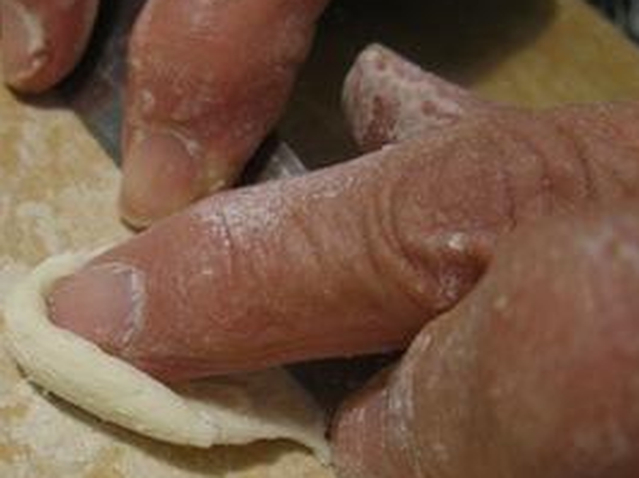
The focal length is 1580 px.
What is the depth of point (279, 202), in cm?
22.1
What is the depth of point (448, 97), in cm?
24.3
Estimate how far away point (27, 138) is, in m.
0.26
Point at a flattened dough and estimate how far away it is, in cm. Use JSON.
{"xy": [145, 392], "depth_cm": 22.5}
